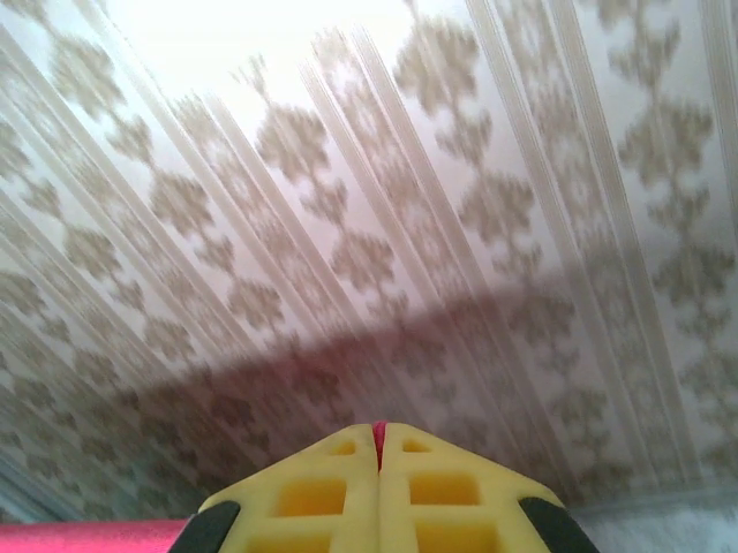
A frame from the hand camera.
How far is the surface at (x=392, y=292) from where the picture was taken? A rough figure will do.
48 centimeters
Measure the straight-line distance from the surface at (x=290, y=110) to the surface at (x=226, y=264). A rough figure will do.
19 centimeters
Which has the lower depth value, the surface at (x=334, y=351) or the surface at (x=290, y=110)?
the surface at (x=290, y=110)
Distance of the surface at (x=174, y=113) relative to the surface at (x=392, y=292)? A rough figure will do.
27 centimeters
